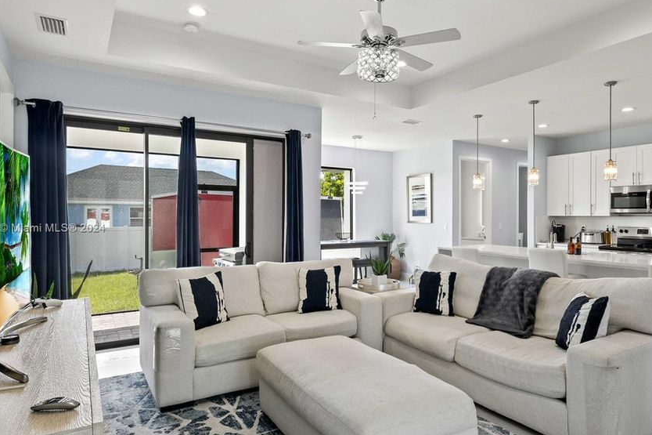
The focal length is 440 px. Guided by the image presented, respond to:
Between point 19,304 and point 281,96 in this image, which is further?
point 281,96

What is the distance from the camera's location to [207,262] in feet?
16.3

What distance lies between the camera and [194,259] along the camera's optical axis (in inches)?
181

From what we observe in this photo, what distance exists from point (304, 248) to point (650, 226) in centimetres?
508

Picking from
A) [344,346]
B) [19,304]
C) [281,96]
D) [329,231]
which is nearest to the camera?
[19,304]

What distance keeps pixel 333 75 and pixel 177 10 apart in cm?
175

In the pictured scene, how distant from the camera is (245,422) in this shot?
2.77 metres

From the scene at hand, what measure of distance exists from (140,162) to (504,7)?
3.62 m

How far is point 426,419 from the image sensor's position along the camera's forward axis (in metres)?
1.87

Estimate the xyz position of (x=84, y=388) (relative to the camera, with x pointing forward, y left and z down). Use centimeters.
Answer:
(145, 76, 54)

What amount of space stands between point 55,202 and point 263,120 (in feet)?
7.10

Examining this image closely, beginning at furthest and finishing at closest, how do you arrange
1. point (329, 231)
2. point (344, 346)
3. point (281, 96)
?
point (329, 231), point (281, 96), point (344, 346)

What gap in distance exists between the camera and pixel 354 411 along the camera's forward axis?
6.18 ft

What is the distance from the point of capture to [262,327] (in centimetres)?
337

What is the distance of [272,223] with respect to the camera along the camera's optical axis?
5.31 meters

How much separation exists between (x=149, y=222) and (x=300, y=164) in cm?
172

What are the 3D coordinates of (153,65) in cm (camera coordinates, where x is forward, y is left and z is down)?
(402, 149, -132)

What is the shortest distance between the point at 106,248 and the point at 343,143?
4504 millimetres

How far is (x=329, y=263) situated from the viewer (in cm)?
427

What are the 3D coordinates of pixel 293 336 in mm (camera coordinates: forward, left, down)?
(3411, 239, 914)

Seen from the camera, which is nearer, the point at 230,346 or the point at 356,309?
the point at 230,346

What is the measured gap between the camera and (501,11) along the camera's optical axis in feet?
11.0

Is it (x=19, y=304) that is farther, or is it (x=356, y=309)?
(x=356, y=309)
